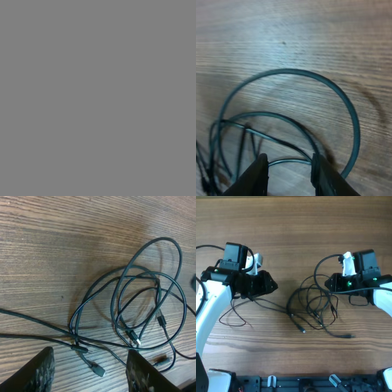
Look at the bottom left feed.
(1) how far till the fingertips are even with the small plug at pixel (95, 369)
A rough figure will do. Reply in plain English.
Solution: Counting only the direction the gripper points, the small plug at pixel (95, 369) is ahead of the jaw tips by 5 inches.
